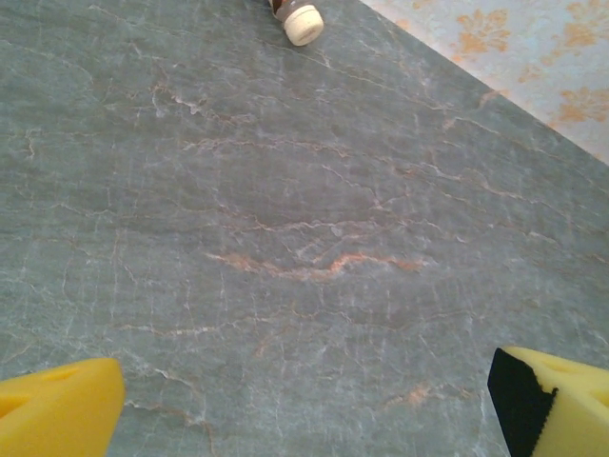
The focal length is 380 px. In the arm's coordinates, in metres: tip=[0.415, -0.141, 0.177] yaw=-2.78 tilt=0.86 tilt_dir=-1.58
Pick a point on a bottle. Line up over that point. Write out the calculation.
Bottle: at (301, 19)
Spot straight below the gripper: (209, 363)
Gap right in the picture ≈ 0.051 m
Gap up in the picture ≈ 0.271 m
Picture right, in the arm's axes = (cos(yaw), sin(yaw)) = (cos(-2.78), sin(-2.78)) = (-0.935, -0.354)
Picture up, in the arm's axes = (-sin(yaw), cos(yaw)) = (0.354, -0.935)
Move = gap right · picture right + gap up · picture up = 0.051 · (-0.935, -0.354) + 0.271 · (0.354, -0.935) = (0.048, -0.271) m
Goal = tip + move = (0.415, -0.141) + (0.048, -0.271) = (0.463, -0.412) m
Distance to move = √(0.048² + (-0.271)²) = 0.275 m
Lined up before the move (within 0.02 m)? 0.275 ≥ 0.02, so no
